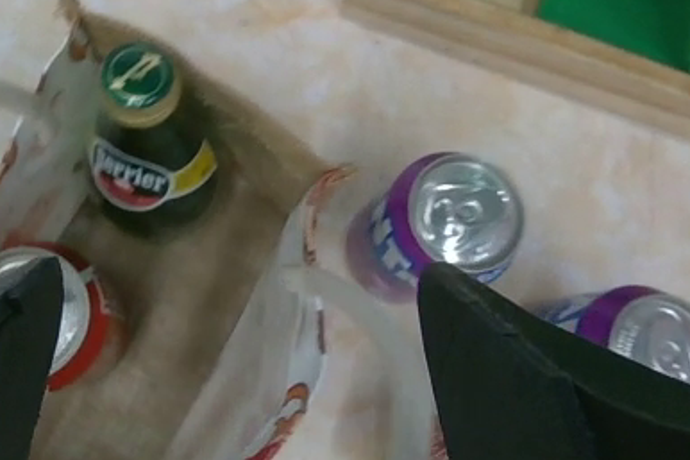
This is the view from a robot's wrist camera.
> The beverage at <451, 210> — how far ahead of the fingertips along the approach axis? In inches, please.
4.3
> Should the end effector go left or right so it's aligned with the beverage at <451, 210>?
right
